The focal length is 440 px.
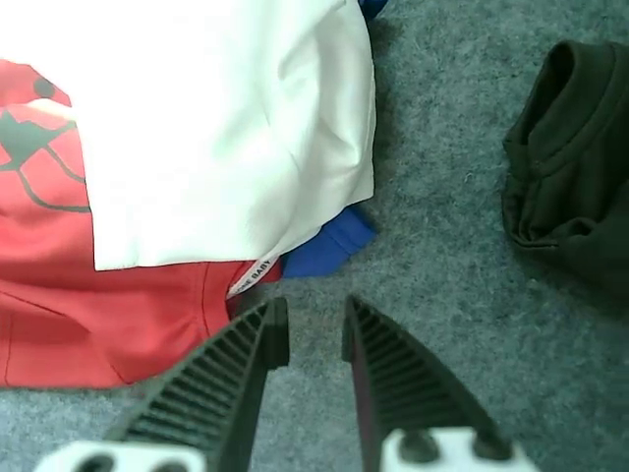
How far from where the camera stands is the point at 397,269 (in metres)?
0.24

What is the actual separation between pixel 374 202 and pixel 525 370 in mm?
116

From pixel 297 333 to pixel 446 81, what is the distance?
0.16m

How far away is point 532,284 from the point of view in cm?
22.9

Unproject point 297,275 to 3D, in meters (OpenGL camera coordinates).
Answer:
(-0.008, -0.021, -0.240)

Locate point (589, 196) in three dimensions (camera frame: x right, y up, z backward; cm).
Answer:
(12.7, 1.9, -20.4)

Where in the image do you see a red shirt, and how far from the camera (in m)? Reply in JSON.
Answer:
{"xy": [99, 315], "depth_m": 0.224}

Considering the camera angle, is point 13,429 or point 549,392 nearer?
point 549,392

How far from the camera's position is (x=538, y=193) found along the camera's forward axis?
0.692 feet

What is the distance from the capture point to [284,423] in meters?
0.25

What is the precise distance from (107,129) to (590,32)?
239 mm

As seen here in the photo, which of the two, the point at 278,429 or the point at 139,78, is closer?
the point at 139,78

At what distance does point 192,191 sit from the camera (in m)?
0.17

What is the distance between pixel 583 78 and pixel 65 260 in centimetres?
24.5

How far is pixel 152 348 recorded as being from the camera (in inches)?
8.84

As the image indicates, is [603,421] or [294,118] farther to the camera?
[603,421]

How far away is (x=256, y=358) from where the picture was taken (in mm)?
107

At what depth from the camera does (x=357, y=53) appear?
194mm

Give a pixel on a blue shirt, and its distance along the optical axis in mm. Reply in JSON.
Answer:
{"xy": [329, 247], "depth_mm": 233}
